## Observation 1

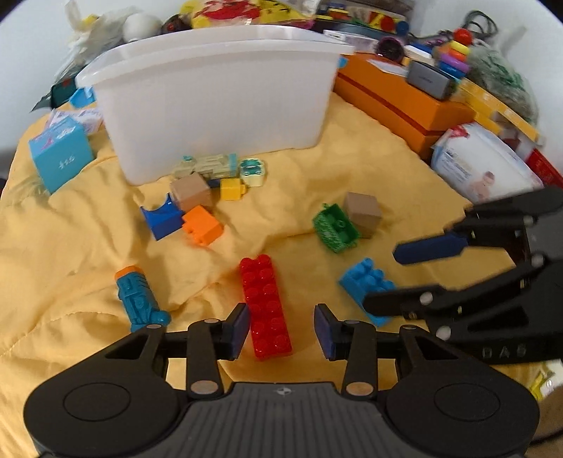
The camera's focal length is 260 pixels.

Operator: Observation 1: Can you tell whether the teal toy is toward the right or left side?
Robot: left
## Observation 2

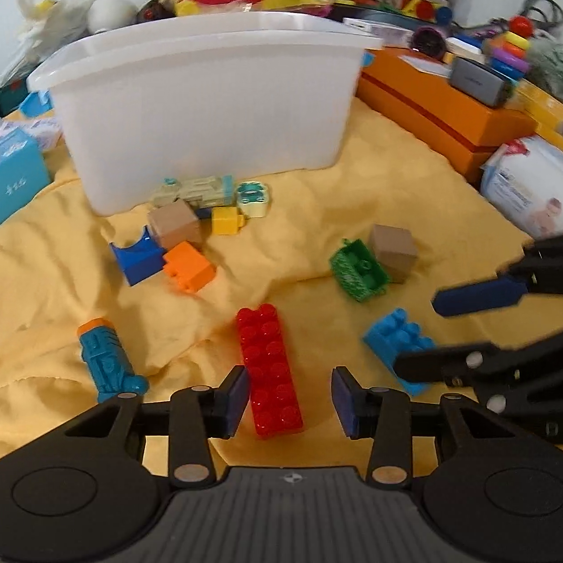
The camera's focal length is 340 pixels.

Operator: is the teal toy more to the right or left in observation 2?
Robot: left
